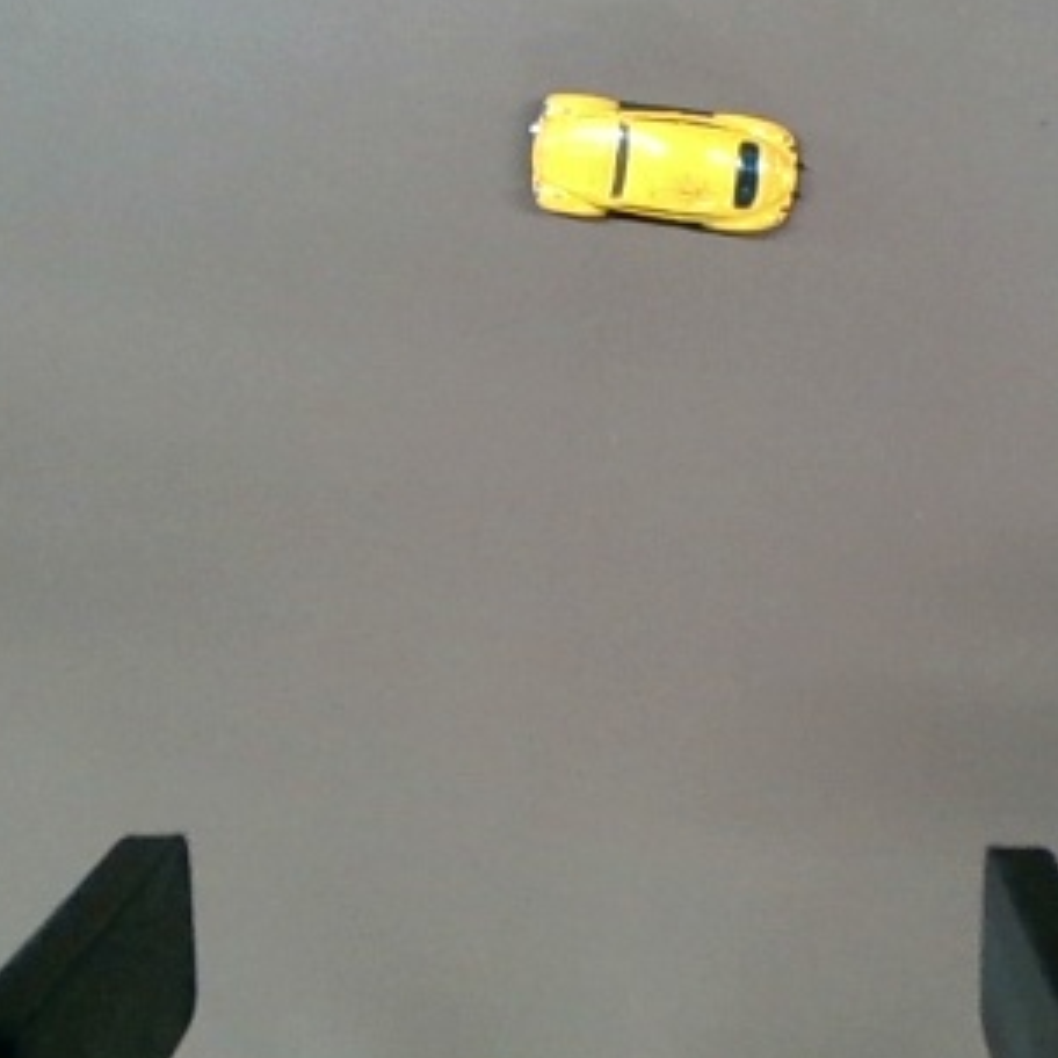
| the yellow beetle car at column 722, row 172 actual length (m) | 0.104 |
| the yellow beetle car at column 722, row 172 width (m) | 0.042 |
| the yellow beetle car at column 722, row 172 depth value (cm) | 52.2 |
